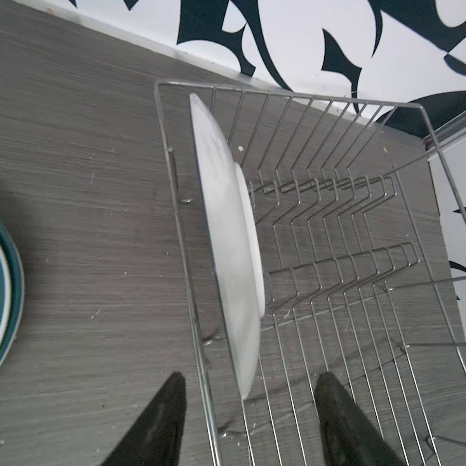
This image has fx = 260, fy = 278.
[request] Using the white plate located at [245, 335] as the anchor, say whether the dish rack located at [362, 317] is right or left of it in the image.
A: left
B: right
[reply] B
[request] The white plate located at [245, 335] stays put while the dish rack located at [362, 317] is moved to it. Is that move closer to the camera or farther from the camera?
A: farther
B: closer
[reply] B
